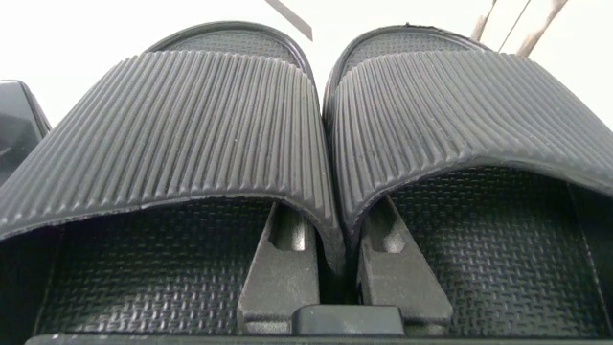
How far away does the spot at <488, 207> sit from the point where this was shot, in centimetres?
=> about 11.7 cm
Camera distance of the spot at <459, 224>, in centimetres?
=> about 11.7 cm
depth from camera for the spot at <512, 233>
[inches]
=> about 4.5 in
